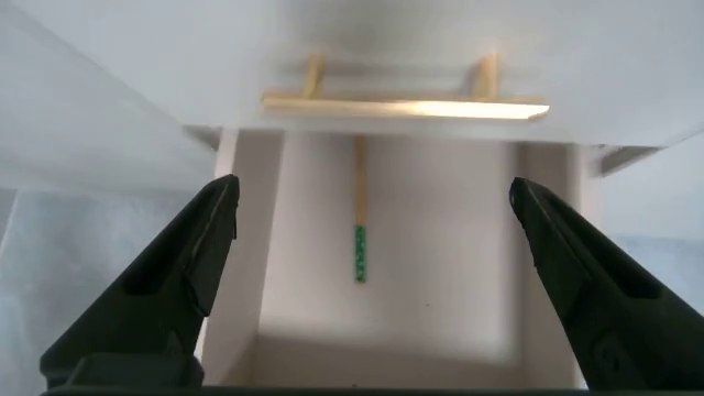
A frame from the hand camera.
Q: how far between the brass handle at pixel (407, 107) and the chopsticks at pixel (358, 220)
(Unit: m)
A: 0.249m
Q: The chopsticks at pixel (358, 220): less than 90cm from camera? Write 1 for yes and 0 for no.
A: 1
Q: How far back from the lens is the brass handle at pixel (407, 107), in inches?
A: 8.2in
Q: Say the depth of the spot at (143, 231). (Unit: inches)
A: 34.9in
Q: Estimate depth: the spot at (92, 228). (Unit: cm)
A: 91.4cm
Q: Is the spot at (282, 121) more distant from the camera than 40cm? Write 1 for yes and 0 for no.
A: 0
